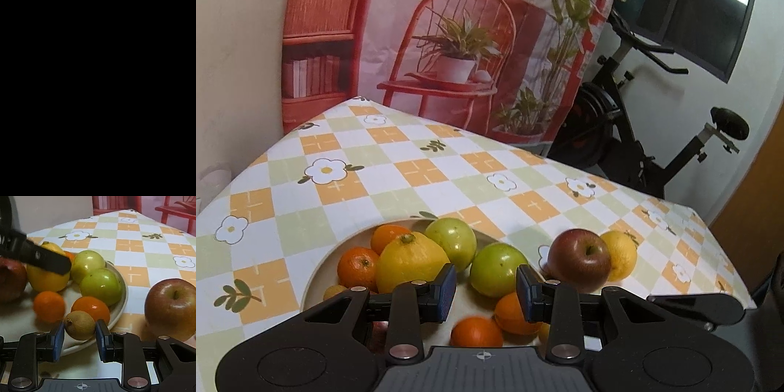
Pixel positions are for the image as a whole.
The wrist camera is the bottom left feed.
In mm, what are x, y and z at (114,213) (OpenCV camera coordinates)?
(53, -242, 566)

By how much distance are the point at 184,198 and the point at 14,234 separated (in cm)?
81.3

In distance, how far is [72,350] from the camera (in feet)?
0.522

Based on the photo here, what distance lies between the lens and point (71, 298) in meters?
0.252

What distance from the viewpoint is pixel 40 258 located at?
153 millimetres

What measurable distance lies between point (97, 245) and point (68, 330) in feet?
0.884

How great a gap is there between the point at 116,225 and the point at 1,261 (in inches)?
13.26

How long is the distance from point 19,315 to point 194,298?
0.197 m

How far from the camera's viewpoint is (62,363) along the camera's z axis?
182 millimetres

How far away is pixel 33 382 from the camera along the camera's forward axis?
5.8cm

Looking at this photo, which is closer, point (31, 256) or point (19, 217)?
point (31, 256)

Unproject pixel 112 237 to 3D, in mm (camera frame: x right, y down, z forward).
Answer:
(32, -123, 420)

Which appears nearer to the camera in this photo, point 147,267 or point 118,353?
point 118,353

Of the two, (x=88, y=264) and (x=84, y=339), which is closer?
(x=84, y=339)

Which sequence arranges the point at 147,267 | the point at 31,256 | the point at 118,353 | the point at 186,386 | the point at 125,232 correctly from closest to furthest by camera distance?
the point at 186,386 < the point at 118,353 < the point at 31,256 < the point at 147,267 < the point at 125,232

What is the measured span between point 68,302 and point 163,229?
1.128ft

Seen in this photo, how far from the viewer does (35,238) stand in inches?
17.04

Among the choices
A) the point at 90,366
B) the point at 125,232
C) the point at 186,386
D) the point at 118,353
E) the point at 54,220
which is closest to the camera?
the point at 186,386

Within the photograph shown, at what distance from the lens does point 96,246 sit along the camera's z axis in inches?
15.06

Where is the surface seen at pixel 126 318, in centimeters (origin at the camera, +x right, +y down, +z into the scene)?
(3.4, 2.9, 23.0)

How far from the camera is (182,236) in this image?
427 mm

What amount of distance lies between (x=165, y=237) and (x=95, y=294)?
28.9 centimetres

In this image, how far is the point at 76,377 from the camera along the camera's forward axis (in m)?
0.170
